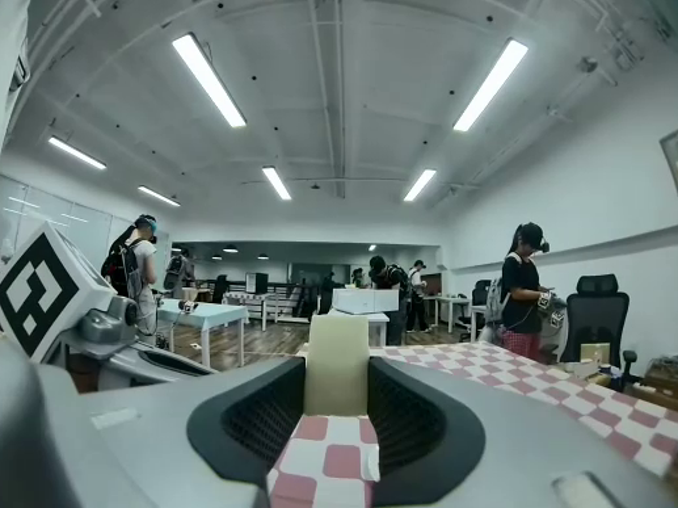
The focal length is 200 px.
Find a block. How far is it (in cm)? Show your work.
Pixel: (336, 364)
Opposite edges: (335, 415), (339, 312)
Apparent span = sqrt((339 - 335)**2 + (415 - 312)**2) = 103 px
Real span ~ 4.8 cm
Depth = focal length * real span / apparent span = 200 * 4.8 / 103 = 9.3 cm
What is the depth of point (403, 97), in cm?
208.6
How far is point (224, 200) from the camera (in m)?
4.979
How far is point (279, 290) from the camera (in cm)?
519.3
